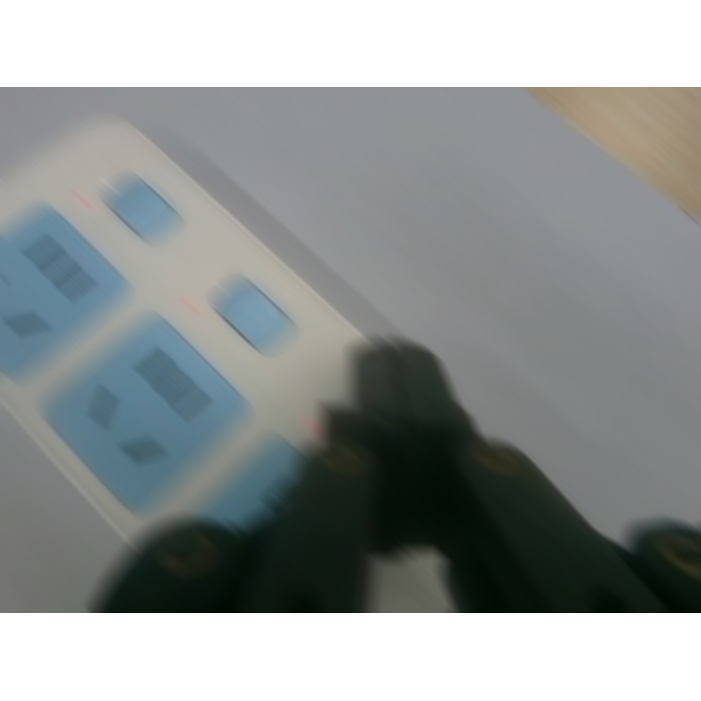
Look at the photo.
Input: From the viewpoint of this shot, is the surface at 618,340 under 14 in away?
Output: yes
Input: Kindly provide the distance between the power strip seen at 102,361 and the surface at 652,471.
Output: around 6 in
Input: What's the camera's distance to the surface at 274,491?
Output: around 4 in
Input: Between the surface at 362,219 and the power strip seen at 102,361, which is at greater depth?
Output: the surface at 362,219
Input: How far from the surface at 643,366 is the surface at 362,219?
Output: around 4 in
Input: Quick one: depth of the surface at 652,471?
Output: around 6 in
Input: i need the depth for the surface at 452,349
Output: around 6 in
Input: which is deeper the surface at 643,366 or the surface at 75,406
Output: the surface at 643,366
